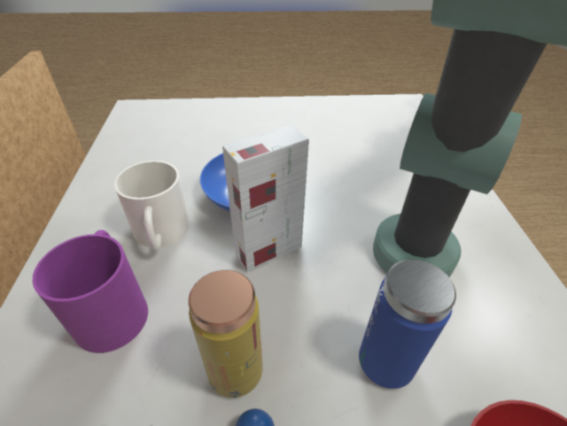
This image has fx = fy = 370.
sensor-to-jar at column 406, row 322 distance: 30.9 cm
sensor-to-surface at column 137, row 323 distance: 43.1 cm
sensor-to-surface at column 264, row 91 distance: 274.7 cm
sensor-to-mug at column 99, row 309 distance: 37.3 cm
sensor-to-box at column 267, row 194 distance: 43.3 cm
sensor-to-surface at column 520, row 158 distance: 215.2 cm
